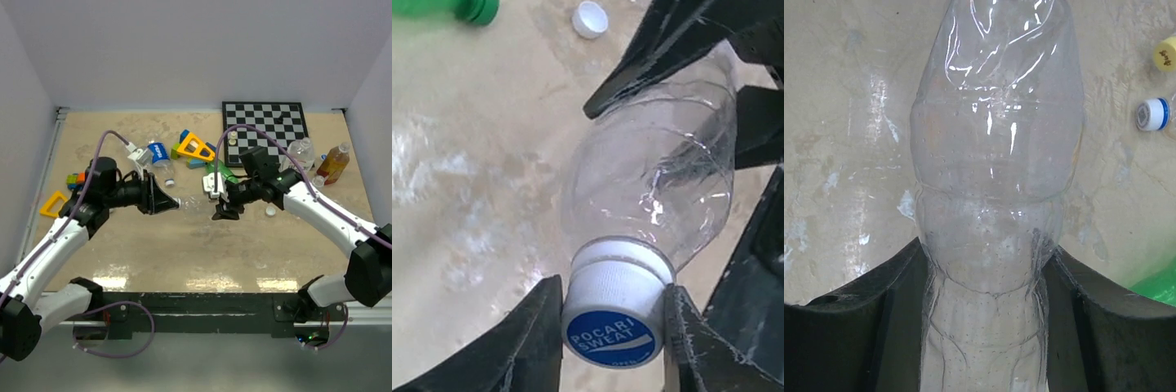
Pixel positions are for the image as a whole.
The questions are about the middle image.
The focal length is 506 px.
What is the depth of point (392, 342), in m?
0.30
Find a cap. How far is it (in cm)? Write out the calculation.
Pixel: (613, 330)
Endpoints: (605, 366), (628, 237)
Size in the image = sqrt((628 - 605)^2 + (366 - 237)^2) = 131 px
Actual size: about 3.6 cm
Distance = focal length * actual size / size in the image = 506 * 3.6 / 131 = 13.9 cm
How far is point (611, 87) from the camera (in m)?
0.23
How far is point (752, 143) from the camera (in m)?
0.22
